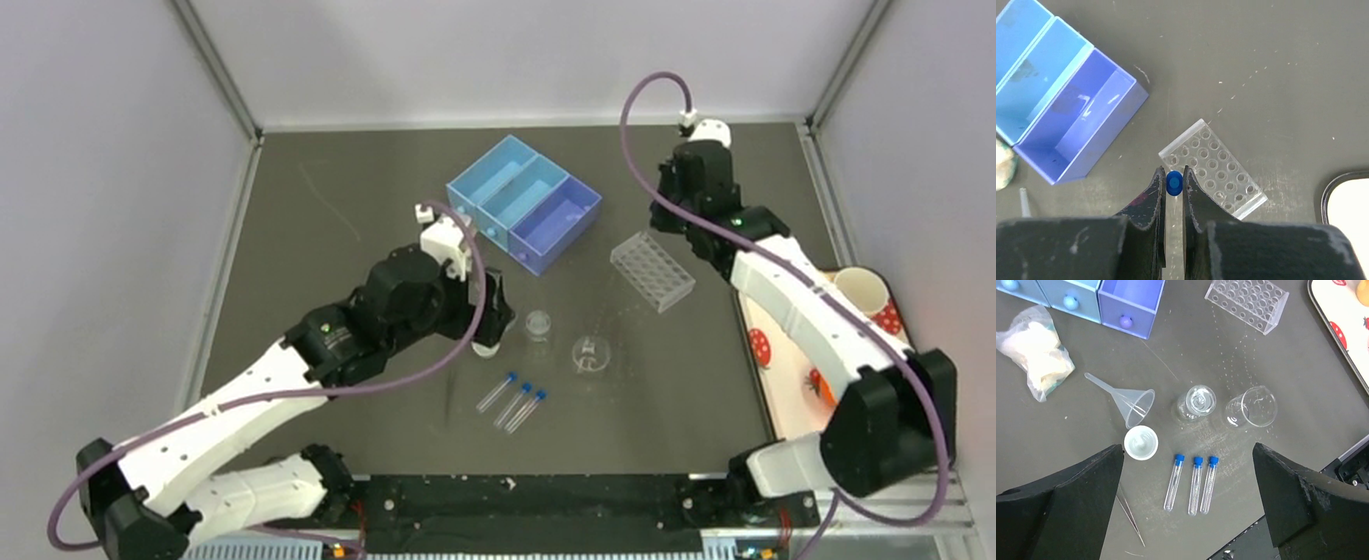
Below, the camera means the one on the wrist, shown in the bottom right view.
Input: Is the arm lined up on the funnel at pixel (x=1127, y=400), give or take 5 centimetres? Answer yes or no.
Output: no
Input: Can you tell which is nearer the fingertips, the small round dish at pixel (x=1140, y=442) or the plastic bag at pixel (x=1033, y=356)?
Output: Looks like the small round dish.
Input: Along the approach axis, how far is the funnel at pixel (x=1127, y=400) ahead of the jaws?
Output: 13.0 centimetres more.
